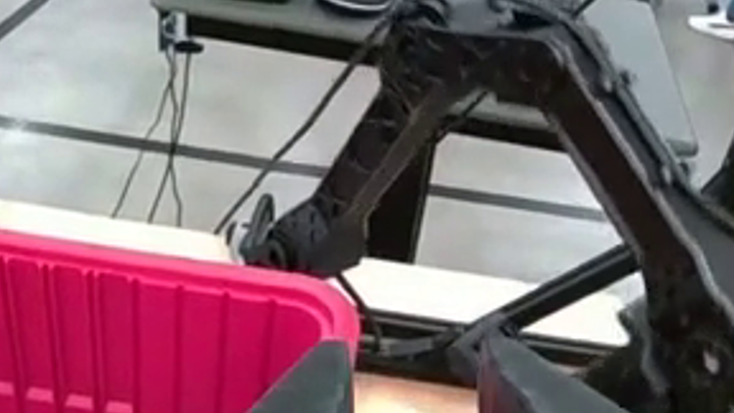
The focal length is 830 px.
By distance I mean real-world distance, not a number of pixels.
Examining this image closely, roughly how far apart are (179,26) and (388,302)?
592 millimetres

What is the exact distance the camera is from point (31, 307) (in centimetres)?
60.0

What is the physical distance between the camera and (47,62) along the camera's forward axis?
3153 mm

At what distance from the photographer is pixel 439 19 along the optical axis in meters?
0.542

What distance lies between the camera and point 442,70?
0.541m

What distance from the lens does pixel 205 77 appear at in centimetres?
325.0

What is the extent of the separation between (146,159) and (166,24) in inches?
59.14

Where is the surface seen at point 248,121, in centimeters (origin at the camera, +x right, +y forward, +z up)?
(-43.5, 300.4, 31.0)

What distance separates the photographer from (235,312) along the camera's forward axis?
0.587 metres

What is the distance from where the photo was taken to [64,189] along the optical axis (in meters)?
2.490

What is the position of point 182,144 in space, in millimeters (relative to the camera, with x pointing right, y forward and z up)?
(-634, 2809, 213)

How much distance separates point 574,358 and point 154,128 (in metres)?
2.257

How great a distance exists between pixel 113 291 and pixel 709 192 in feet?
1.618

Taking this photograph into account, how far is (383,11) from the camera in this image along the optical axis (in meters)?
1.212

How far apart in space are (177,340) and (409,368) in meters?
0.287

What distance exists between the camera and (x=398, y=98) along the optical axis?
570 millimetres

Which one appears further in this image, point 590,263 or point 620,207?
point 590,263

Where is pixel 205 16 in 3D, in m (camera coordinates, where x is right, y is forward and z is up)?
(-0.237, 1.203, 0.277)

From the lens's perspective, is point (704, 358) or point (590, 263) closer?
point (704, 358)

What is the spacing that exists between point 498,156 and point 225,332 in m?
2.631
